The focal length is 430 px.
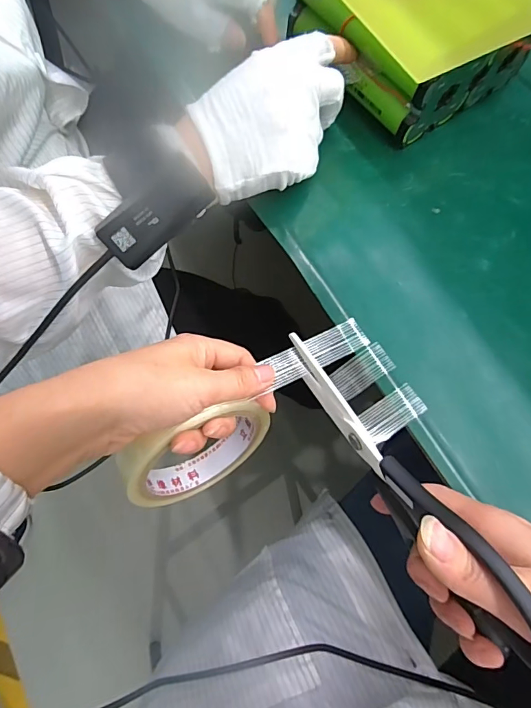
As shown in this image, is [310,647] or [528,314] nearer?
[528,314]

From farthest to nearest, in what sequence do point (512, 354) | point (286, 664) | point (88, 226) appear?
point (286, 664)
point (512, 354)
point (88, 226)

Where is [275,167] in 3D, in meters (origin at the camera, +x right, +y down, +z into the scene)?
(0.006, -0.121, 0.273)

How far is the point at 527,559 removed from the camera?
188 mm

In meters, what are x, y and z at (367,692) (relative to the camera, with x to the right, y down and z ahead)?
(0.077, 0.258, 0.352)

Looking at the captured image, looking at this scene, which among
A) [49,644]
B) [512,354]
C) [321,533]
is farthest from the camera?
[49,644]

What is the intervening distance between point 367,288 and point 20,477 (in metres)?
0.22

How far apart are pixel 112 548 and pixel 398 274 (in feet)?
2.73

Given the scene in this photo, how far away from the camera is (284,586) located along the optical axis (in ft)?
1.32

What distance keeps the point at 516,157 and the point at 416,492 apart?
0.915 feet

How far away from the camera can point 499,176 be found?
32.7cm

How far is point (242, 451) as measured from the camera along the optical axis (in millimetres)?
307

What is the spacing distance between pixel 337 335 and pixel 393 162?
0.15 m

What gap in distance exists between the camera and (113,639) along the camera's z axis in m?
0.82

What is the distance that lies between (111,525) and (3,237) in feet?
2.54

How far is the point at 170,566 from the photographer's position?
0.87 m

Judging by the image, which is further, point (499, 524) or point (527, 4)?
point (527, 4)

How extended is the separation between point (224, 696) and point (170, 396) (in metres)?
0.28

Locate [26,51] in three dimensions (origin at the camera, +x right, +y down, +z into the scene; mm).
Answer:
(-197, -250, 336)

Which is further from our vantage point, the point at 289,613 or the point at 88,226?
the point at 289,613

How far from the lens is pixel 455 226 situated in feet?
1.03

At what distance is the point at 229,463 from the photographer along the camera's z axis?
310mm

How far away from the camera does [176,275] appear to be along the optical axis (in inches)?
20.27
